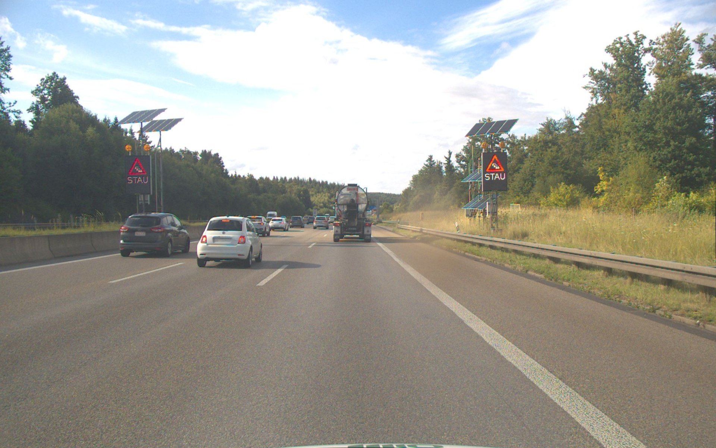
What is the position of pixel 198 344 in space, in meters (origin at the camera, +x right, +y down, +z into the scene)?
(-2.00, 1.42, 7.27)

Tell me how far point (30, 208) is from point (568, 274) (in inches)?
2559

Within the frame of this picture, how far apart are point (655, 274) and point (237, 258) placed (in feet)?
35.6

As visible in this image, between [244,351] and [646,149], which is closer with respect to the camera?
[244,351]

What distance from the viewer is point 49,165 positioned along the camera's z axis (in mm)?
68038

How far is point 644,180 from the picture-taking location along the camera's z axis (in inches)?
2093

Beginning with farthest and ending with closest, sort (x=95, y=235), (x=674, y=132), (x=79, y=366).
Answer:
1. (x=674, y=132)
2. (x=95, y=235)
3. (x=79, y=366)

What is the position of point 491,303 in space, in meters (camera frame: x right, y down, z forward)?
(2.33, 1.45, 11.00)

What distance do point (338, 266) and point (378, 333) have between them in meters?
10.8

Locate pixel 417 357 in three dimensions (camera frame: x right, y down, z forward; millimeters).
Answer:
(589, 1437, 6634)

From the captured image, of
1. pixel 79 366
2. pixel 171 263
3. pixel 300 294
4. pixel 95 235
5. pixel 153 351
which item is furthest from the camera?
pixel 95 235

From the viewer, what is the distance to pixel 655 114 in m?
66.3

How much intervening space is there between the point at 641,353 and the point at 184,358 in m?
5.21

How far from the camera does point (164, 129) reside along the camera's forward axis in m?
36.0

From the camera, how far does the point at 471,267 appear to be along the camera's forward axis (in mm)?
19146

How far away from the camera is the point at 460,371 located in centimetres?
609

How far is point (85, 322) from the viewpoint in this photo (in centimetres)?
866

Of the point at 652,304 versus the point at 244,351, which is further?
the point at 652,304

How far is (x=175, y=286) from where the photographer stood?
1333 centimetres

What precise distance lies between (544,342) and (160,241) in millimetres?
16759

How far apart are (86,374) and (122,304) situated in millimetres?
4719

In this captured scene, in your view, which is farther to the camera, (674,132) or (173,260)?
(674,132)

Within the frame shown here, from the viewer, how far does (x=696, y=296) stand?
34.4 feet
